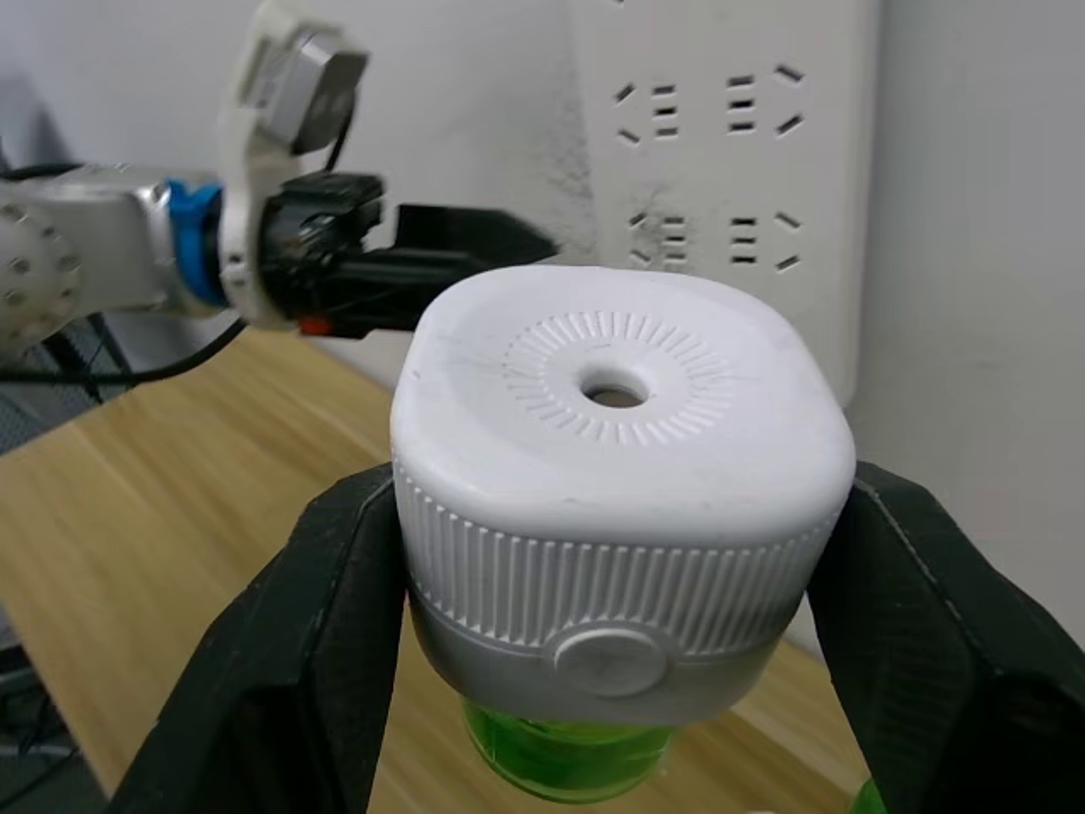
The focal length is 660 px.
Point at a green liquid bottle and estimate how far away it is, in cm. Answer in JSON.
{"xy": [568, 760], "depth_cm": 10.0}
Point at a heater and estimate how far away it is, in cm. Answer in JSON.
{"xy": [619, 426], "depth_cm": 7.8}
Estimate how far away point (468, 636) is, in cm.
7.9
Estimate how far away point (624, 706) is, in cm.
8.1
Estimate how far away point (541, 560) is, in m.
0.07
